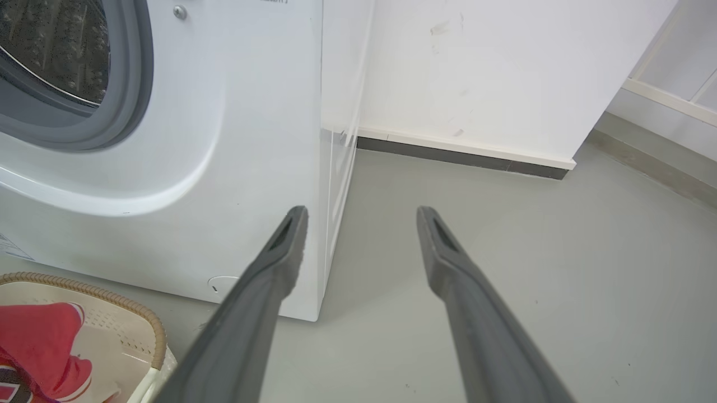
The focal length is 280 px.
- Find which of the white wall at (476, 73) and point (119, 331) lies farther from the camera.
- the white wall at (476, 73)
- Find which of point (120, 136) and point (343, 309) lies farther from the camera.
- point (343, 309)
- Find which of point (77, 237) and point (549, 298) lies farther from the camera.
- point (549, 298)
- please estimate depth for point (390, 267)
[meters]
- 0.599 m
